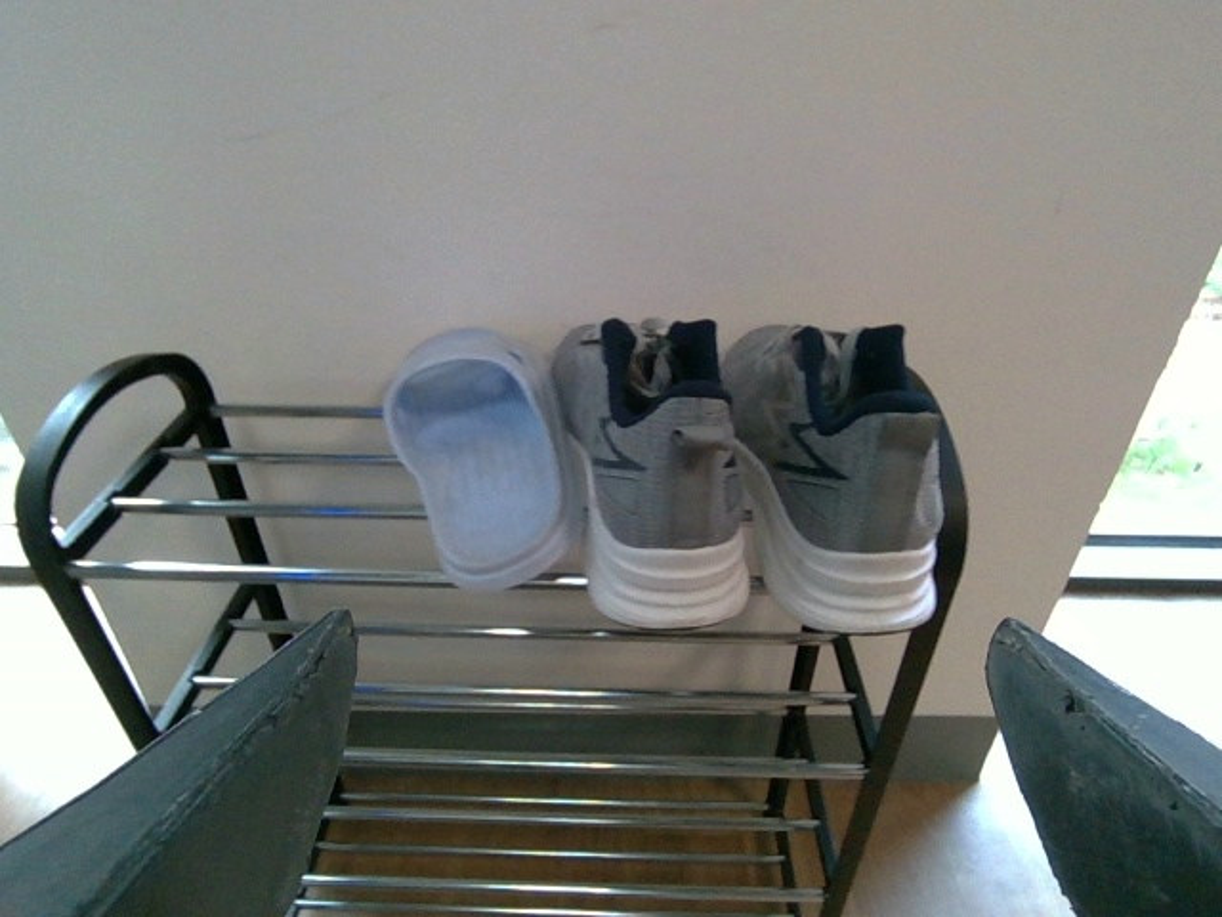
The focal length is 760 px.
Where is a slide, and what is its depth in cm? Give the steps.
Location: (478, 478)
Endpoints: (416, 485), (561, 425)
Size in the image = sqrt((561 - 416)^2 + (485 - 425)^2) = 157 px
Real size: about 8.8 cm
Distance from the camera = focal length * real size / size in the image = 760 * 8.8 / 157 = 42.6 cm
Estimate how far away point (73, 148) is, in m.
0.476
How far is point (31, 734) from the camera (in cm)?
95.7
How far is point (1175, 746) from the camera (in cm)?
7.3
